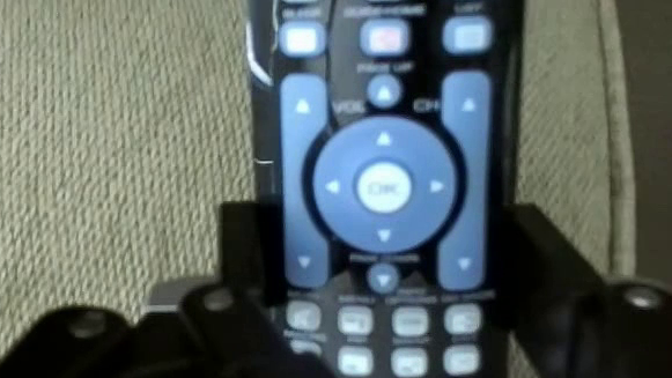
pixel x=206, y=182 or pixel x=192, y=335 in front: pixel x=192, y=335
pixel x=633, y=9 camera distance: 90.1cm
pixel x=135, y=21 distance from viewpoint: 31.2cm
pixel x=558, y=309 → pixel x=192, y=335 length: 6.0cm
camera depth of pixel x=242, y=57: 30.9cm
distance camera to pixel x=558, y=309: 14.3cm
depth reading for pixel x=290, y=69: 14.2cm
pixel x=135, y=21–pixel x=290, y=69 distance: 18.8cm
